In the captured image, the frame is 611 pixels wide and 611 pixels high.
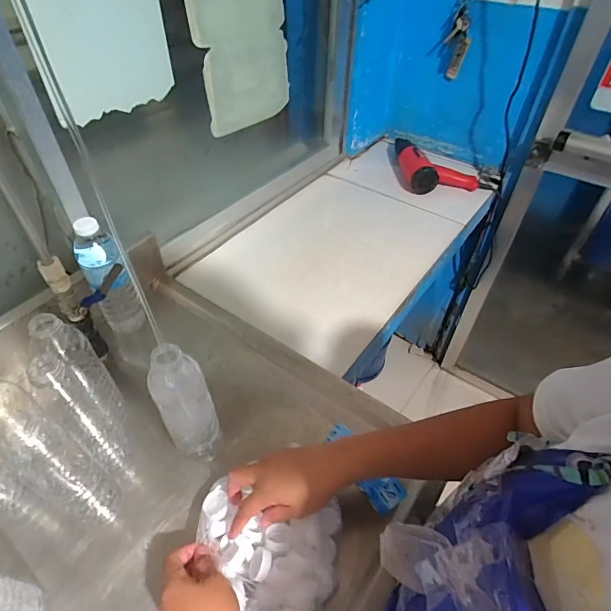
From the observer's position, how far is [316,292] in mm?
838

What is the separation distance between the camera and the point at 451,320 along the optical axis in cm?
158.5

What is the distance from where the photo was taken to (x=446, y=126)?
116.9cm

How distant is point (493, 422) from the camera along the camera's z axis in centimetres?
44.0

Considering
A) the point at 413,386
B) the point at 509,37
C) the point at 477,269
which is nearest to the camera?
the point at 509,37

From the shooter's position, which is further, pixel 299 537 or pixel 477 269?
pixel 477 269

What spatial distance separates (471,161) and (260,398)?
3.195 feet

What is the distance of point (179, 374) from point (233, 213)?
595 mm

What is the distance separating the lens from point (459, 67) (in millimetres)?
1057

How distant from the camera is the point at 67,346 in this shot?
0.468 meters

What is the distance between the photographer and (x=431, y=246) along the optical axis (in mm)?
954

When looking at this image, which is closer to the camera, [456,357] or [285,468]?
[285,468]

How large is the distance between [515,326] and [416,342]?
59.8cm

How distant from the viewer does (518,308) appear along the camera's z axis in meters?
2.027

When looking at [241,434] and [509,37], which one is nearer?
[241,434]

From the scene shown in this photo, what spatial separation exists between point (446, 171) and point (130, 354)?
0.896m

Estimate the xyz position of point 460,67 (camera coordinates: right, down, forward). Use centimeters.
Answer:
(40.5, -62.2, 105.3)

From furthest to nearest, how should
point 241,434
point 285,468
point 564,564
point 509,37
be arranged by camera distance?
point 509,37 > point 241,434 > point 285,468 > point 564,564

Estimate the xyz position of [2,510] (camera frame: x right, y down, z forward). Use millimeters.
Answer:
(-370, 251, 493)

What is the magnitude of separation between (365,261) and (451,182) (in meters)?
0.382

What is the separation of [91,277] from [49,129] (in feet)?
0.675

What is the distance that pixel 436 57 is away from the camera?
1.079 m

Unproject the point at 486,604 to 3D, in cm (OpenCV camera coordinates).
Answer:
(10.1, 16.7, 22.5)
